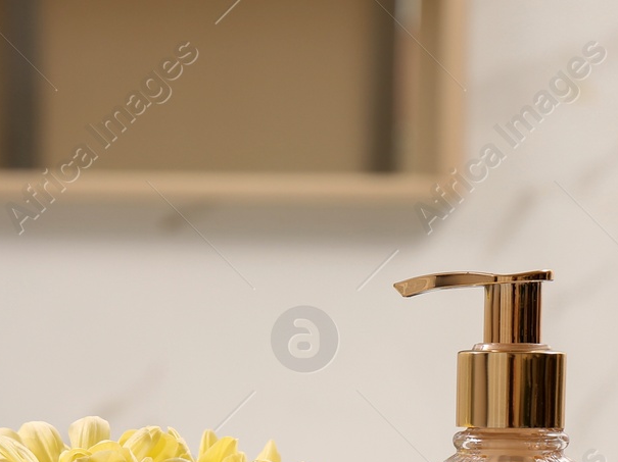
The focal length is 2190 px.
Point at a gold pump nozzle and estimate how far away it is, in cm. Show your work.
Position in the image: (506, 353)
Edge pixels: (476, 272), (533, 426)
Apparent size = √((533 - 476)² + (426 - 272)²) = 164 px
Actual size ≈ 5.1 cm
Distance from the camera = focal length × actual size / apparent size = 2190 × 5.1 / 164 = 68.1 cm
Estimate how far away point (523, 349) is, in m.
0.680
